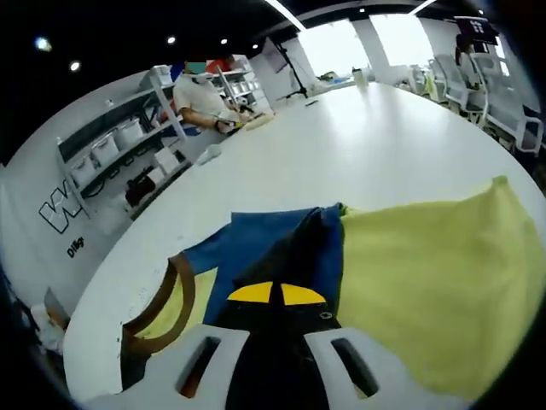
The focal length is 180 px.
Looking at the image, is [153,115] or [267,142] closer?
[267,142]

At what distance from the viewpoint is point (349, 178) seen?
0.222 m

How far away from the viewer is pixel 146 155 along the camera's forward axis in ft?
6.734

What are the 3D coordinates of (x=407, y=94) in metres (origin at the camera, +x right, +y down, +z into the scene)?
(0.528, -0.447, 0.485)

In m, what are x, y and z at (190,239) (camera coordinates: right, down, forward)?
(-0.143, 0.057, 0.272)

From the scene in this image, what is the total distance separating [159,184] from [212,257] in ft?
6.385

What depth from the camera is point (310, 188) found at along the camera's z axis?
242 mm

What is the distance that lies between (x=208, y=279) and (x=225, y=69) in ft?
15.538

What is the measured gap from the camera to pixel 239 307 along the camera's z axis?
0.249 ft

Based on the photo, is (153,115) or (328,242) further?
(153,115)

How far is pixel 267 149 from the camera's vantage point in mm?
484

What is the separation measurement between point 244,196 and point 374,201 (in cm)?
20.9

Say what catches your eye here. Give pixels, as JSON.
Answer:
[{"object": "yellow garment", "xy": [444, 290]}]

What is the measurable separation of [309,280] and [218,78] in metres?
3.679

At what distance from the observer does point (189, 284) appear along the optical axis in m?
0.175

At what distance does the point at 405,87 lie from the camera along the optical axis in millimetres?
3408

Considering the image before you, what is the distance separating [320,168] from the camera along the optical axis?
10.77 inches

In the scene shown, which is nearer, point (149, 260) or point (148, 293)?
point (148, 293)
